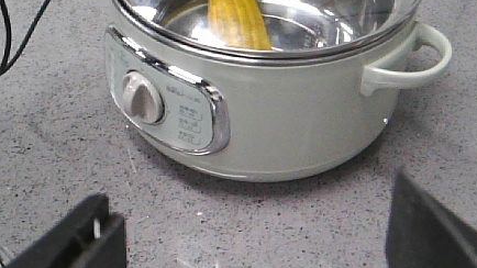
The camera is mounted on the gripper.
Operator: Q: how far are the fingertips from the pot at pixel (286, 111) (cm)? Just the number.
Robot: 24.0
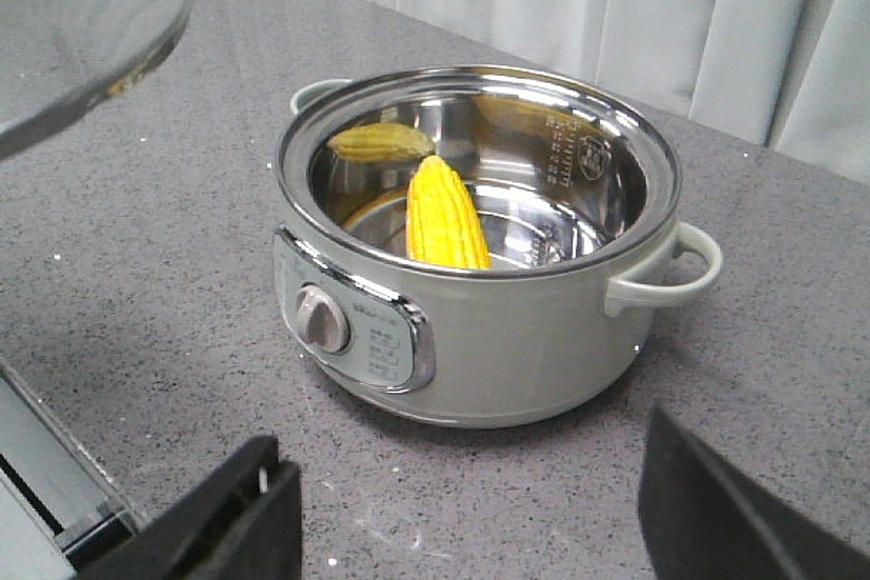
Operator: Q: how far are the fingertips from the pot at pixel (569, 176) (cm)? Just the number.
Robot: 40.7
